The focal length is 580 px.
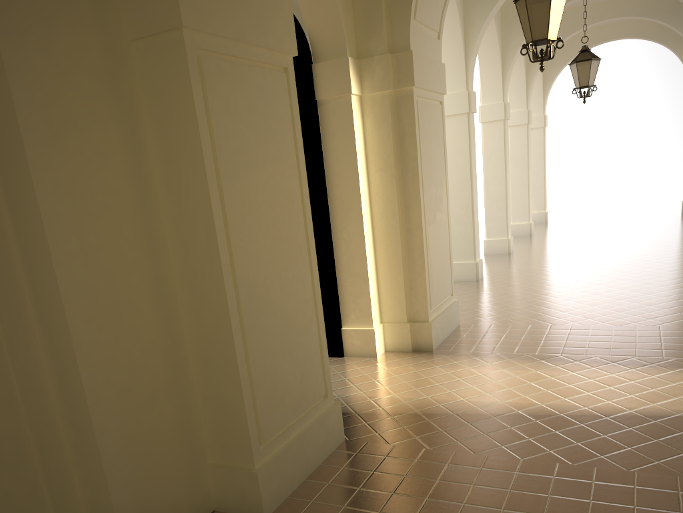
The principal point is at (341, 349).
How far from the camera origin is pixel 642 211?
23.2 meters

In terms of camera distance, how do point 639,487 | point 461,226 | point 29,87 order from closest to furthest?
point 29,87
point 639,487
point 461,226

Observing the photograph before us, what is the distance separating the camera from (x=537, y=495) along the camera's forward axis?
459cm

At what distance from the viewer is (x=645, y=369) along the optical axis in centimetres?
692

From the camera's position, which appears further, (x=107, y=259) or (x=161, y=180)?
(x=161, y=180)

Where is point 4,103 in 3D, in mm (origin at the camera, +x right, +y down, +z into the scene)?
(-1877, -1371, 3251)

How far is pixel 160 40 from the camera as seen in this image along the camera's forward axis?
12.6 feet

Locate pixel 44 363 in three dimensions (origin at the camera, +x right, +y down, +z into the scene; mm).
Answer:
(-1918, 89, 3769)

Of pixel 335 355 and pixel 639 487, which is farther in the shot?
pixel 335 355

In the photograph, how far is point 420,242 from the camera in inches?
321

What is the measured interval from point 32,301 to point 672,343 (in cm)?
748

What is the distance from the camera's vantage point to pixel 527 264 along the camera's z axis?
47.5ft

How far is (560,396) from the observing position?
6.42 meters

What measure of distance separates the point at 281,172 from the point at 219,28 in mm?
1158

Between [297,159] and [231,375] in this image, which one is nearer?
[231,375]

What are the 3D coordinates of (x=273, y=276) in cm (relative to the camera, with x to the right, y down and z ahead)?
(-55, -60, 478)

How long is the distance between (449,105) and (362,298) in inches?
247

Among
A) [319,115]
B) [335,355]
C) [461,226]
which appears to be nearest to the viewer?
[319,115]

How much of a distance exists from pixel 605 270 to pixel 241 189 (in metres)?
10.7

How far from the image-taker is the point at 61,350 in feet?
12.1

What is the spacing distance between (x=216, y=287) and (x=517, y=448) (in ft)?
10.1

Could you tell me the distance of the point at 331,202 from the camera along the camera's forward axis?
812 centimetres

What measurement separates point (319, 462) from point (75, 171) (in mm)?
3194
